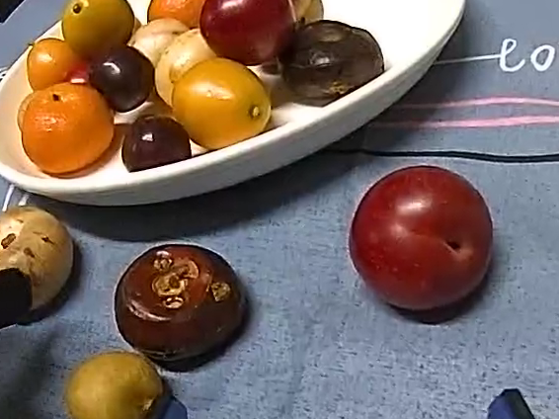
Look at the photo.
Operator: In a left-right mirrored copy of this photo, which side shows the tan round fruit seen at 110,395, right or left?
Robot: Right
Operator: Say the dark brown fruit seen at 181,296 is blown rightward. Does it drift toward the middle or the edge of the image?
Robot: The middle
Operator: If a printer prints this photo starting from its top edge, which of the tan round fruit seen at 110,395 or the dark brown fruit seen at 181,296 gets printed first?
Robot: The dark brown fruit
